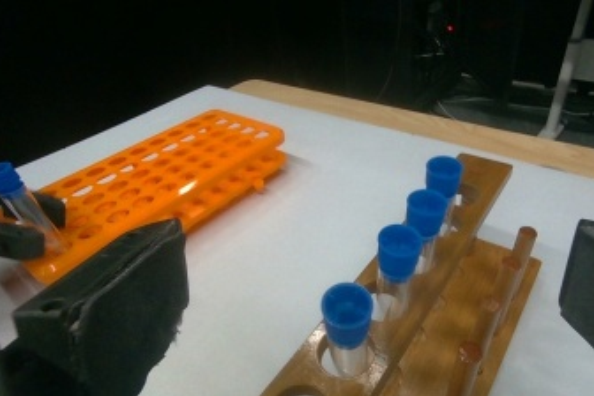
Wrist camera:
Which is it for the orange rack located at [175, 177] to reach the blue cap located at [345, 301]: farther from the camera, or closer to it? closer
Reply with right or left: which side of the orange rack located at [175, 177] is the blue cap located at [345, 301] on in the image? right
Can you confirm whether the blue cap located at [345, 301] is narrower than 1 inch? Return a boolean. true
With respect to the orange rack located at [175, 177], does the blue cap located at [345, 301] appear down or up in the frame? down
